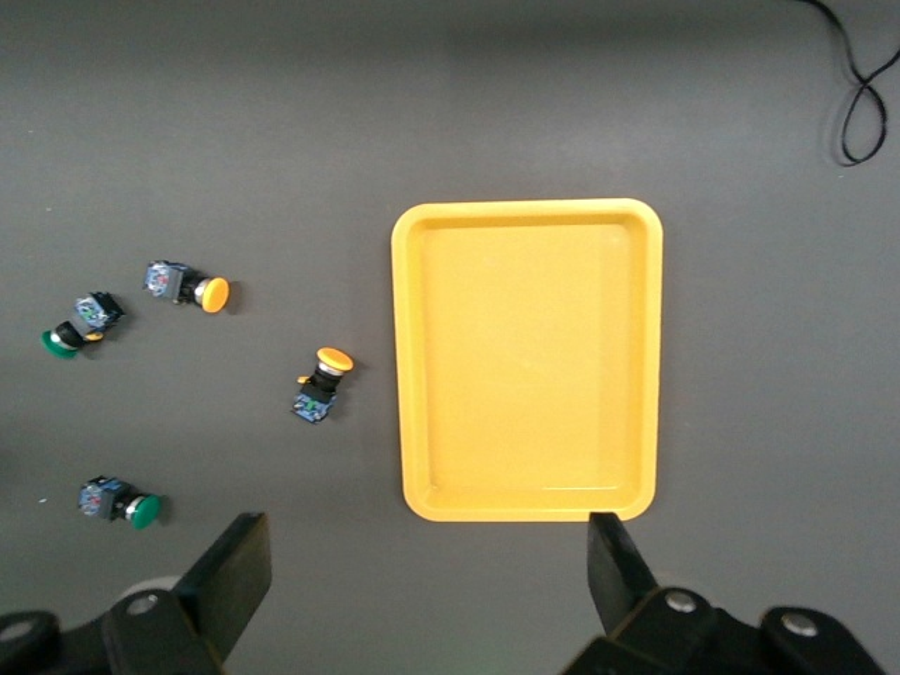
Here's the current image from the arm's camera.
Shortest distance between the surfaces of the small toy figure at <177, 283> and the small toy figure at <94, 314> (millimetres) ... 40
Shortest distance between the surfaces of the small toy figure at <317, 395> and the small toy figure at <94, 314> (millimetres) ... 199
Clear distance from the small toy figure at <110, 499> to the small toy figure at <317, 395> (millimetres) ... 197
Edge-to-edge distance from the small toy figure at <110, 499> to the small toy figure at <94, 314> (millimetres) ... 139
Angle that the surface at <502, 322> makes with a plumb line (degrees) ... 89
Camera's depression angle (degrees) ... 81
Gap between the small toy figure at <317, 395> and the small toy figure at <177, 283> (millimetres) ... 109
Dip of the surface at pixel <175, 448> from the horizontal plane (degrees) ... 0
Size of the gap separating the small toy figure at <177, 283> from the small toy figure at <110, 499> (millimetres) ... 221
